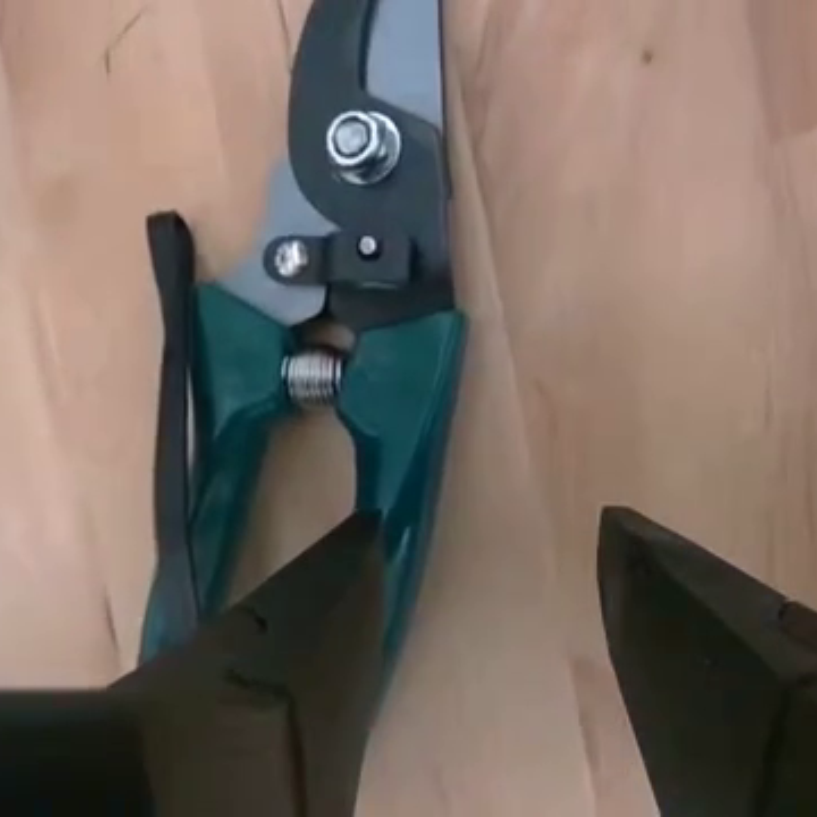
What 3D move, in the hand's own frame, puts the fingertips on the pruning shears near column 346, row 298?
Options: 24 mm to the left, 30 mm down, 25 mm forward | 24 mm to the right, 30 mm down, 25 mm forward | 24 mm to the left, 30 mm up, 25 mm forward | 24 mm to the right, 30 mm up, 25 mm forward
24 mm to the left, 30 mm up, 25 mm forward
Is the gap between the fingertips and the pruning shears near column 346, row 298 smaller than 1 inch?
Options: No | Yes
No
